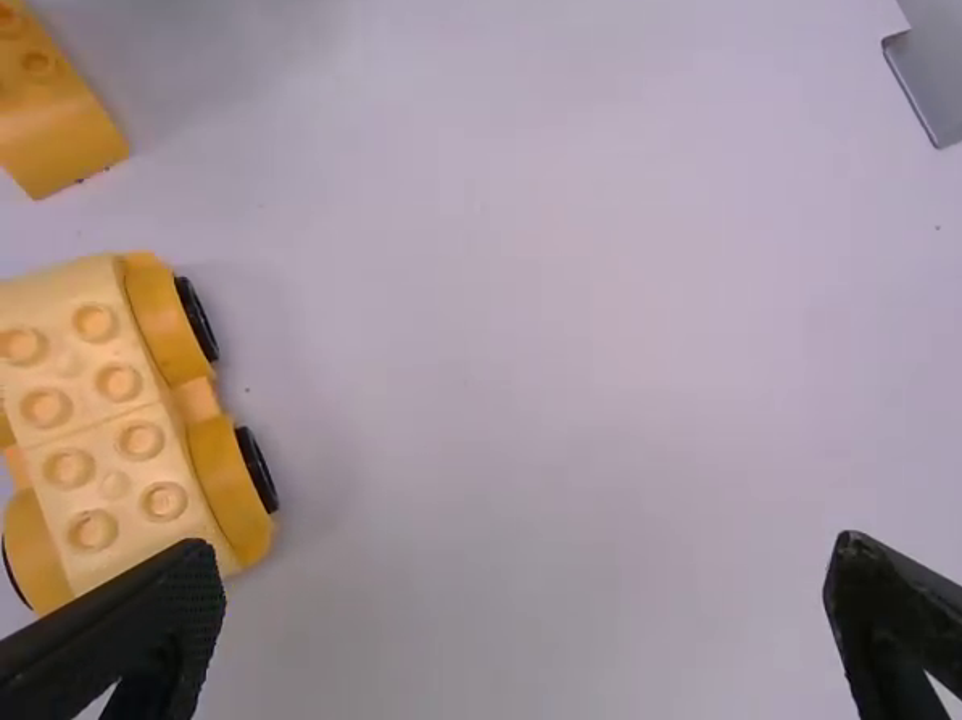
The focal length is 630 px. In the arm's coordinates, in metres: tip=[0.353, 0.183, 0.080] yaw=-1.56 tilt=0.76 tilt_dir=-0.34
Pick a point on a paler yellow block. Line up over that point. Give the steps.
Paler yellow block: pixel (58, 136)
Going straight down, the gripper lands at: (412, 537)
Offset right in the image ≈ -0.111 m
Offset up in the image ≈ 0.117 m
Image right, in the arm's axes = (cos(yaw), sin(yaw)) = (cos(-1.56), sin(-1.56)) = (0.011, -1.000)
Image up, in the arm's axes = (-sin(yaw), cos(yaw)) = (1.000, 0.011)
Move = offset right · image right + offset up · image up = -0.111 · (0.011, -1.000) + 0.117 · (1.000, 0.011) = (0.116, 0.112) m
New position = tip + move = (0.353, 0.183) + (0.116, 0.112) = (0.469, 0.295) m
Length of the move = √(0.116² + 0.112²) = 0.161 m
Lined up already (within 0.02 m)? 0.161 ≥ 0.02, so no
